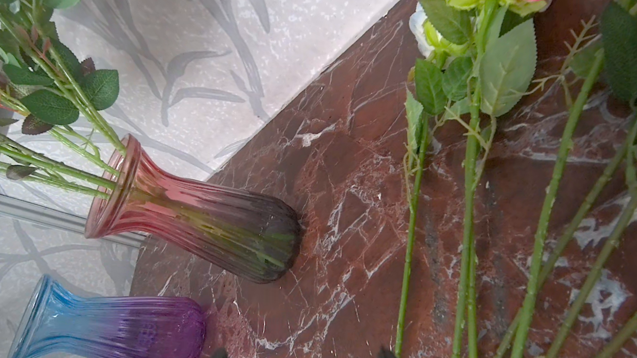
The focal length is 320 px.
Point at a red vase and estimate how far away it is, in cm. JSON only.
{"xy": [238, 227], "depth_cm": 35.8}
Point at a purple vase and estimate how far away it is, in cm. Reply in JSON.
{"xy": [133, 333], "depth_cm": 44.4}
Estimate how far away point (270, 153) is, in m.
0.537
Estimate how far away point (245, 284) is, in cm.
46.3
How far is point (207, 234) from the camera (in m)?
0.342
